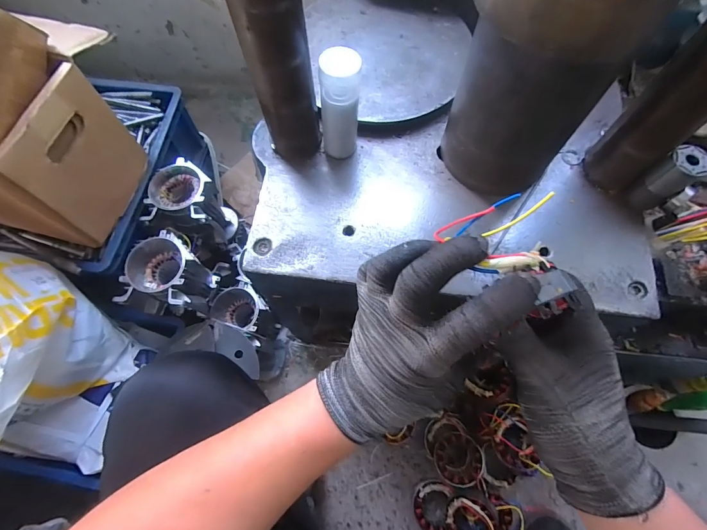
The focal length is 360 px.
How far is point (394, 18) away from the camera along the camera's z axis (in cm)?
53.1

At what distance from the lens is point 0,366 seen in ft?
1.218

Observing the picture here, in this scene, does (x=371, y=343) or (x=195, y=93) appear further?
(x=195, y=93)

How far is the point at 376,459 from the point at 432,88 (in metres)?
0.673

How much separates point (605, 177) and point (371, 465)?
2.097 ft

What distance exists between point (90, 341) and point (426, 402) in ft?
1.894

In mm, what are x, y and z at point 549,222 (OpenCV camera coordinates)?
(229, -50, 421)

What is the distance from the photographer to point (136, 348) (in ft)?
2.213

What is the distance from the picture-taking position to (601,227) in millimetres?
415

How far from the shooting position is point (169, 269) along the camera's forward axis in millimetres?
657

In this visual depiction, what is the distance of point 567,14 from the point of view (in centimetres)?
24.3

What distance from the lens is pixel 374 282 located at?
0.248 m

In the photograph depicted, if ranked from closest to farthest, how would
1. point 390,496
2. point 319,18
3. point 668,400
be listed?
point 319,18
point 668,400
point 390,496

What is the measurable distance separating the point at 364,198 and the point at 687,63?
323 mm

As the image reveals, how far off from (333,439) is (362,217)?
24.7cm

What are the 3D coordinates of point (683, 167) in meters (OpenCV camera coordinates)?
(0.337, -0.099, 0.367)

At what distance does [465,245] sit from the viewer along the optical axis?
0.221 metres

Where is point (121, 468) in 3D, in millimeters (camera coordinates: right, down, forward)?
(-213, 186, 330)

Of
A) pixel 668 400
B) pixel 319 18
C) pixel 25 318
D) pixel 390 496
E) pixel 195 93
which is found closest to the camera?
pixel 25 318

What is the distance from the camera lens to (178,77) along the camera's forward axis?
1.087 m

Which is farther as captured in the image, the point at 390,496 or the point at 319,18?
the point at 390,496

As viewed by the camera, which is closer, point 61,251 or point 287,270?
point 287,270

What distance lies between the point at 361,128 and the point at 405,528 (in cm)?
71.6
